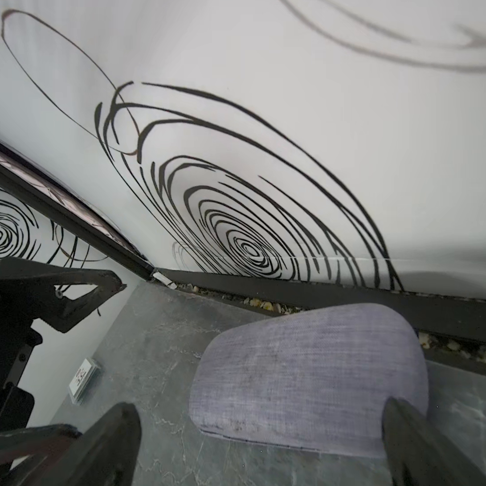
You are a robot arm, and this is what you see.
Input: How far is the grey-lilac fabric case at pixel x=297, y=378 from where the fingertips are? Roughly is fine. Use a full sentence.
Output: Distance from the claw tips to the grey-lilac fabric case is estimated at 53 mm.
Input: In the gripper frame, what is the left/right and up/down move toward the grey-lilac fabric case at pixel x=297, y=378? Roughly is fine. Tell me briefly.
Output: Move 20 mm right and 30 mm down.
